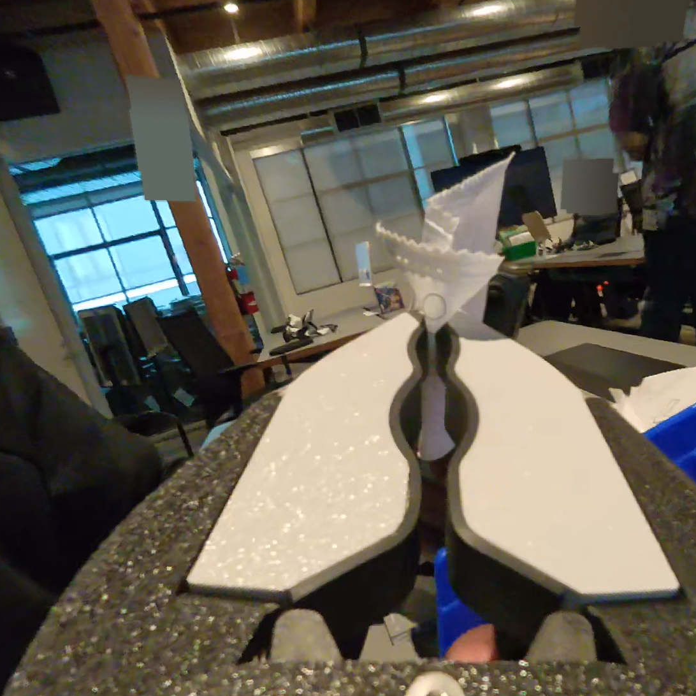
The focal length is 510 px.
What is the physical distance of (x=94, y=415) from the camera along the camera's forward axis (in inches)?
18.18

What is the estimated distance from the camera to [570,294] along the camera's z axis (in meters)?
3.526

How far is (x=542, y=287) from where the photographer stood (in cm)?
361.7

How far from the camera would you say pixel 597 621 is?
0.057 m

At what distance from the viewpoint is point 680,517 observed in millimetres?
66

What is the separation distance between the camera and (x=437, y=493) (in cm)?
26.9

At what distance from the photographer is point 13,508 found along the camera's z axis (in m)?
0.373

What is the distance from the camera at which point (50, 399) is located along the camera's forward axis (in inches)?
17.11

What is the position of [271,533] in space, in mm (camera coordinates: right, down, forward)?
(-9, 25, 73)

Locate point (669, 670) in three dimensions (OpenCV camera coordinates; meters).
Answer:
(0.036, 0.035, 0.051)

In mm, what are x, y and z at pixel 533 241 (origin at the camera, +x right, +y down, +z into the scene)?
(1663, -942, 4280)

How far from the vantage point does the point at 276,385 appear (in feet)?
10.116

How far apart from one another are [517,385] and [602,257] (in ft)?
9.748

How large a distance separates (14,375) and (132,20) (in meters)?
3.390
